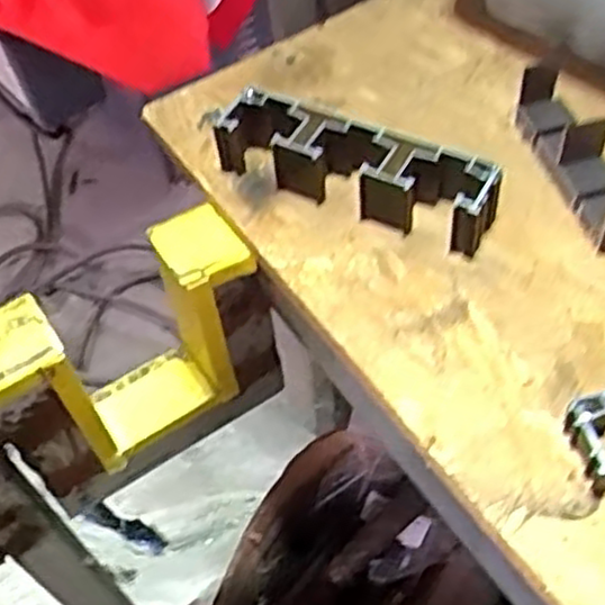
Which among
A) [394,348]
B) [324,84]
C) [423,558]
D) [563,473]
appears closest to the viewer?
[563,473]

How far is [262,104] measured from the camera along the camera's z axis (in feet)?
1.34

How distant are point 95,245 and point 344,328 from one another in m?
1.37

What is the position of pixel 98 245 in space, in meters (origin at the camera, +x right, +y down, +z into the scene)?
(-0.403, -0.112, 1.652)

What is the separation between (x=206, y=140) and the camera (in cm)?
44.0

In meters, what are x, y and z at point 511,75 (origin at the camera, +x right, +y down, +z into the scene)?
(0.109, -0.119, 0.432)

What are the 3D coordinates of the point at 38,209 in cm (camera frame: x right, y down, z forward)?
(-53.2, -18.7, 169.6)

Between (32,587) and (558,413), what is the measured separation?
80.4cm

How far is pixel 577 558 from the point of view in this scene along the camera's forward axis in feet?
0.93

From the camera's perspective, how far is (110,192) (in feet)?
5.69

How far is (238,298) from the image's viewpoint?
1.389 feet

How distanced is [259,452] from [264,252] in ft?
2.38

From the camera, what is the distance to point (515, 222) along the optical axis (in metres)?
0.38

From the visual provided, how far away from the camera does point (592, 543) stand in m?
0.28

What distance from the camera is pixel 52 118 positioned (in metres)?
1.67

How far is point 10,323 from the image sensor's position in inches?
15.23

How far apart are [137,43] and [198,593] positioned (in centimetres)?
79.3

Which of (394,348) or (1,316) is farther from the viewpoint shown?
(1,316)

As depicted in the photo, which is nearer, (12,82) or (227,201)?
(227,201)

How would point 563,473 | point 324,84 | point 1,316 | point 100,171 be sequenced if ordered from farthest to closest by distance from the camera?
point 100,171, point 324,84, point 1,316, point 563,473

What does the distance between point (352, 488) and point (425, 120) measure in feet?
1.64

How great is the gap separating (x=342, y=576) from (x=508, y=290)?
1.698ft
